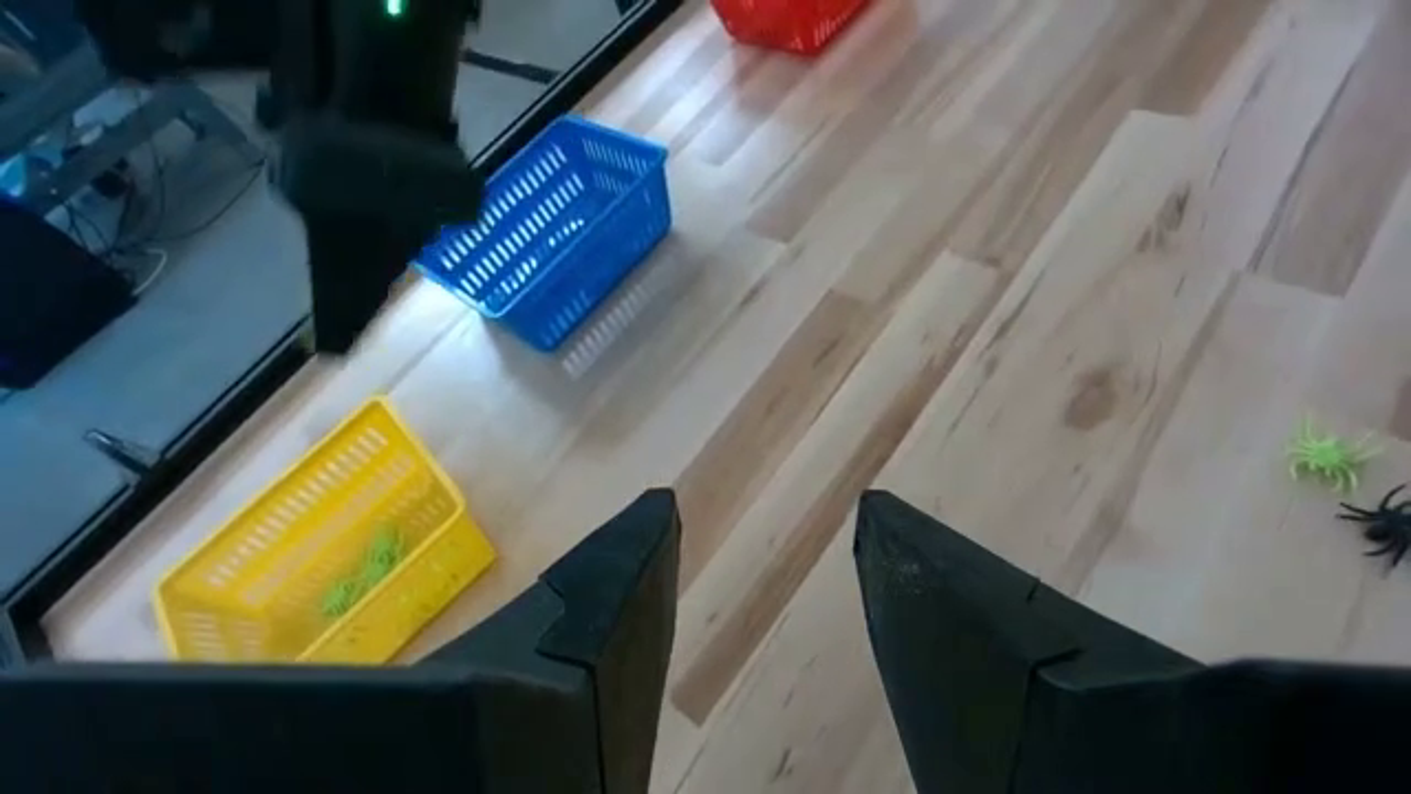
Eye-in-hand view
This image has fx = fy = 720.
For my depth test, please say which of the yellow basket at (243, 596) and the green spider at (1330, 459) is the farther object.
the yellow basket
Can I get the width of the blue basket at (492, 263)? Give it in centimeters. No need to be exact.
I'd put it at 16 centimeters.
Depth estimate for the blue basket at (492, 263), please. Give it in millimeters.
501 millimeters or so.
